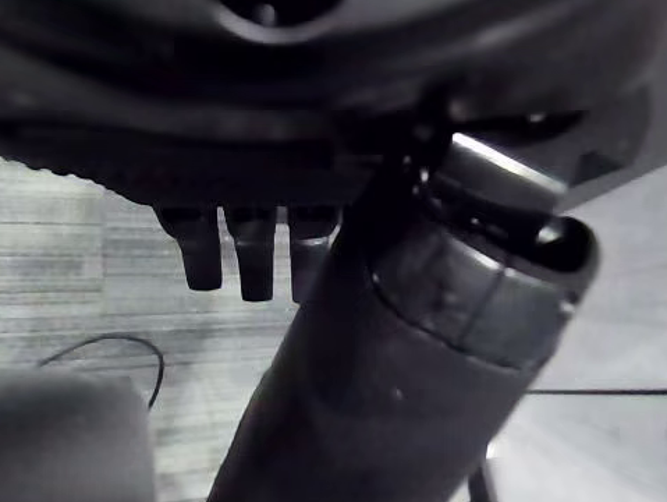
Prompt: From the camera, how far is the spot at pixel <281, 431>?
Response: 8 cm

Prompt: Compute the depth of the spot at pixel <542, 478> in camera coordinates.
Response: 61 cm

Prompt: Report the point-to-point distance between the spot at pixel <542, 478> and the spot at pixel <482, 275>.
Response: 72 cm

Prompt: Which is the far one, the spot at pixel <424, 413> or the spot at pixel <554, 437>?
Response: The spot at pixel <554, 437>

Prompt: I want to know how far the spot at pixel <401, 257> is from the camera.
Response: 6 cm

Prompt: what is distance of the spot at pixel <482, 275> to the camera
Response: 5 cm

